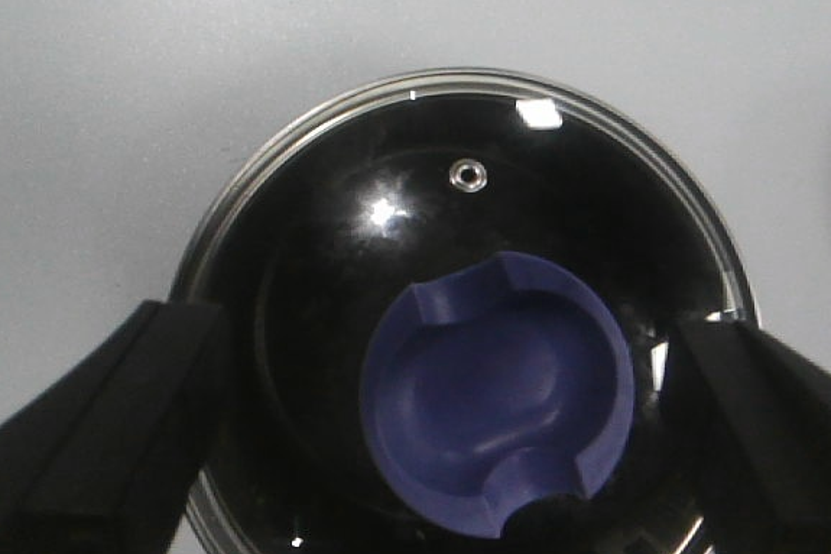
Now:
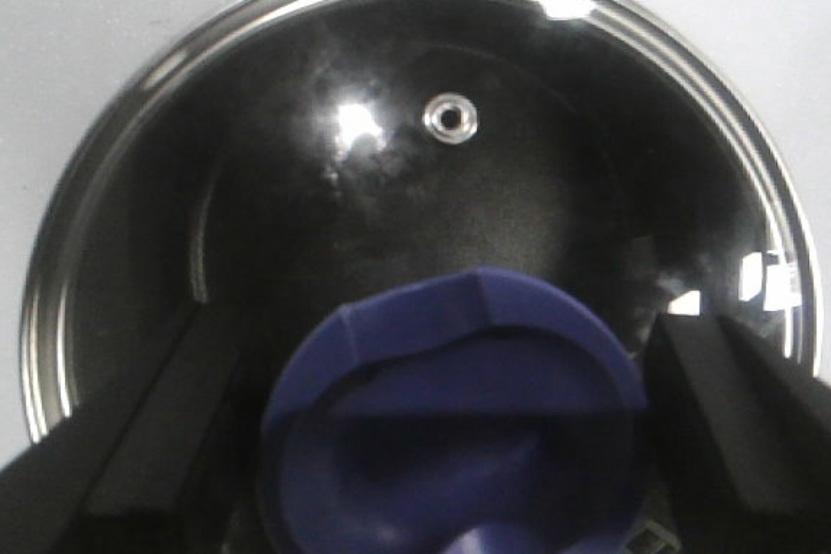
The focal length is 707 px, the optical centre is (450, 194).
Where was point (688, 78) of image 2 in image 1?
[634, 142]
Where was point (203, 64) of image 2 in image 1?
[290, 155]
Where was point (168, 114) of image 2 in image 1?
[264, 194]
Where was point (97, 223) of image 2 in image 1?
[213, 277]
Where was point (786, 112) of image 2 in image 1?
[727, 183]
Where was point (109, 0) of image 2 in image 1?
[188, 134]
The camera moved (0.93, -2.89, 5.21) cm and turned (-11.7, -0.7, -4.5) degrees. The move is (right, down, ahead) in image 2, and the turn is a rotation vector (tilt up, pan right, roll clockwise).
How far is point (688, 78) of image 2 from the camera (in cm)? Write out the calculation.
Match in image 1: (634, 142)
Lens distortion: small
With the camera's turn undone = (634, 142) rotated by (11.7, 0.7, 4.5) degrees = (659, 8)
Shift in y = 8 - 78 = -70 px
Pixels from centre = 8 - 194 = -186 px
Depth = (focal length × move down - pixels from centre × move ahead) / shift = (707 × (-2.89) - (-186) × 5.21) / (-70) = (-2043.23 - (-969.06)) / (-70) = -1074.17 / (-70) = 15.3 cm
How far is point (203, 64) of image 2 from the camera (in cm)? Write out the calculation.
Match in image 1: (290, 155)
Lens distortion: small
With the camera's turn undone = (290, 155) rotated by (11.7, 0.7, 4.5) degrees = (303, -6)
Shift in x = 303 - 203 = 100 px
Pixels from centre = 303 - 450 = -147 px
Depth = (focal length × move right - pixels from centre × move ahead) / shift = (707 × 0.93 - (-147) × 5.21) / 100 = (657.51 - (-765.87)) / 100 = 1423.38 / 100 = 14.2 cm
